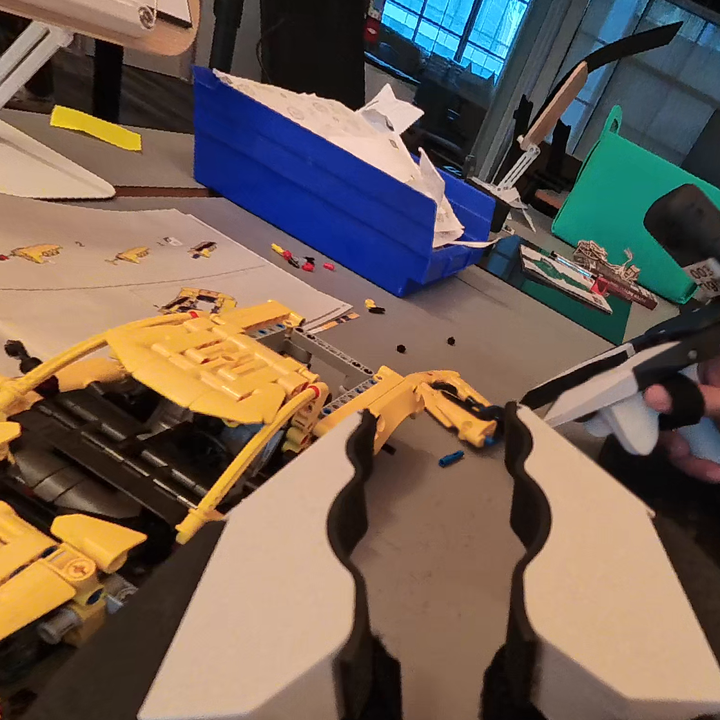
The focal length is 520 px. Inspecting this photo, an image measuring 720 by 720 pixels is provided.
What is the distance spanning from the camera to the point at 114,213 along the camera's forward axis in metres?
0.489

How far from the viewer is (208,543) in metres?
0.088

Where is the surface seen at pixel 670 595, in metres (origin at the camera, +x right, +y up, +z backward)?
(0.047, -0.035, -0.066)

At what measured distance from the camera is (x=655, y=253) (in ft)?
4.081

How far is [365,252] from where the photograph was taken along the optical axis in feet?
1.856

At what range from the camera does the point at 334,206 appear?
567 millimetres

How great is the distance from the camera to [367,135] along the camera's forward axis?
0.621 m

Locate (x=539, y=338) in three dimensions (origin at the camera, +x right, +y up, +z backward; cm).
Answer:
(22.6, 2.3, -62.0)

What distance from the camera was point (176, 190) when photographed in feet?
1.968

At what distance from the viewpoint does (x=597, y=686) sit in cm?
5.5

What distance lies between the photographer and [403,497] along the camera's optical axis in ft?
0.942
